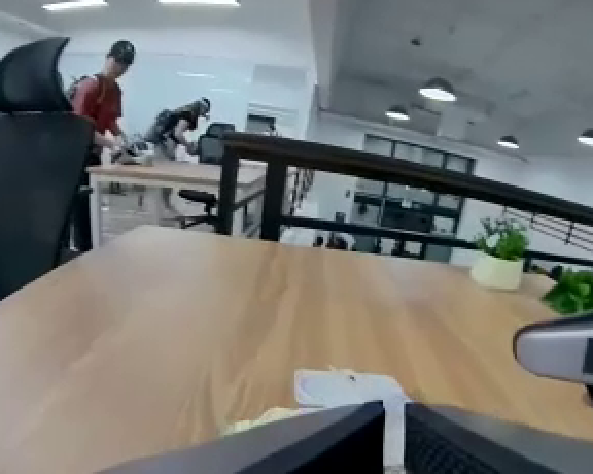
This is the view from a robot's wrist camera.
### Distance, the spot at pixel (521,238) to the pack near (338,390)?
Looks like 64.9 cm.

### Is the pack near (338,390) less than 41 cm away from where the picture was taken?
Yes.

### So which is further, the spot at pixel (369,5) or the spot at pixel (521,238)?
the spot at pixel (369,5)

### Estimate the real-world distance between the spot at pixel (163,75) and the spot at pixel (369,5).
It comes to 341.9 cm.

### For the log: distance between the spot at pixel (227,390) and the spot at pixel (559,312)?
68.0 cm

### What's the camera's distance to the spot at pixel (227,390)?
Roughly 31.0 cm.

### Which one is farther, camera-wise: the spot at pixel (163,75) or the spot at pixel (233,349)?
That would be the spot at pixel (163,75).

